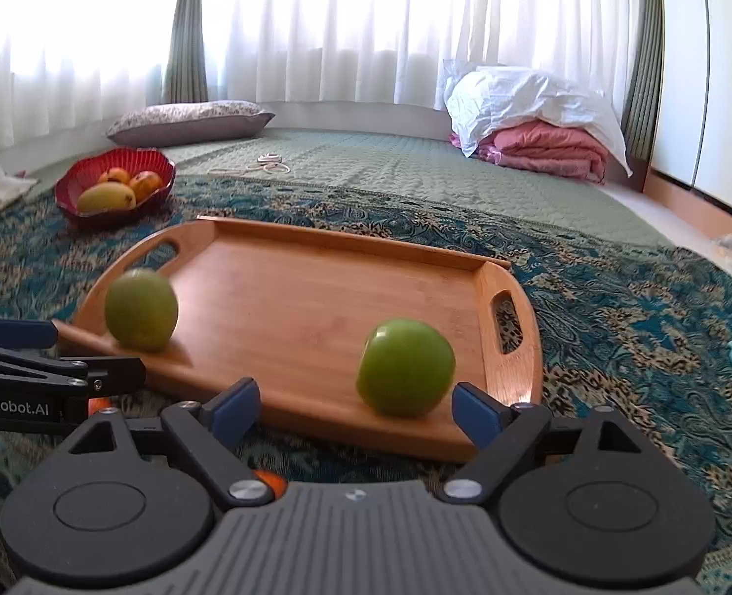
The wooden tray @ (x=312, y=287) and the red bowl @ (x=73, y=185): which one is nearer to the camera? the wooden tray
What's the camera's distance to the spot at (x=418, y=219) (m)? ~0.546 m
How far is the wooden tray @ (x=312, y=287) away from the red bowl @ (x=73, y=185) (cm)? ~49.1 cm
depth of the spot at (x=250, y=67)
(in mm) ~1492 mm
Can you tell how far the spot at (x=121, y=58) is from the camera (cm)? ~107.8 cm
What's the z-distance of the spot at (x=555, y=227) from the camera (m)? ~0.606 m
